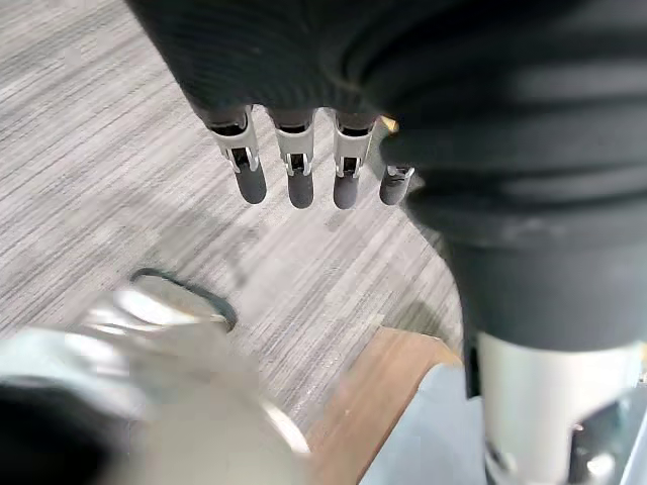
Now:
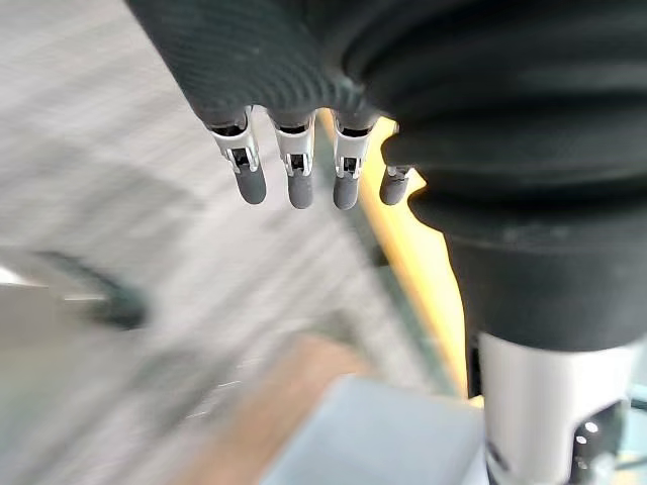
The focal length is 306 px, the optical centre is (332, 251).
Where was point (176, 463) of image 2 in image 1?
[283, 456]
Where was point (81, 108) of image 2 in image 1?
[167, 150]
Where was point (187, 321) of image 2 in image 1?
[275, 324]
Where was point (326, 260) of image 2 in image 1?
[392, 252]
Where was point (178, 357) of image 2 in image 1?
[272, 357]
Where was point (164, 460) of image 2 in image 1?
[272, 453]
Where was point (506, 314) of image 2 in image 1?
on the gripper
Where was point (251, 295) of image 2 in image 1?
[327, 294]
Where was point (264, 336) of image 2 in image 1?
[345, 333]
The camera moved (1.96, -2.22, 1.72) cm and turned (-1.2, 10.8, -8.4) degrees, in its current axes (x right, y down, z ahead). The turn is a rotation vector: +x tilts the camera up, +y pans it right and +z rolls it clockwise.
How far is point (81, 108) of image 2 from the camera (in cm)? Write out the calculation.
Match in image 1: (167, 150)
Lens distortion: small
Corrected for the turn = (167, 150) rotated by (1.2, -10.8, 8.4) degrees = (102, 98)
Shift in x = 102 - 81 = 21 px
Pixels from centre = 102 - 332 = -230 px
Depth = (focal length * move right - pixels from centre * move ahead) / shift = (306 * 1.96 - (-230) * 1.72) / 21 = (599.76 - (-395.6)) / 21 = 995.36 / 21 = 47.4 cm
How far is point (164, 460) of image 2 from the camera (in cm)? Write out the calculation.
Match in image 1: (272, 453)
Lens distortion: small
Corrected for the turn = (272, 453) rotated by (1.2, -10.8, 8.4) degrees = (180, 441)
Shift in y = 441 - 460 = -19 px
Pixels from centre = 441 - 251 = 190 px
Depth = (focal length * move down - pixels from centre * move ahead) / shift = (306 * (-2.22) - 190 * 1.72) / (-19) = (-679.32 - 326.8) / (-19) = -1006.12 / (-19) = 53.0 cm
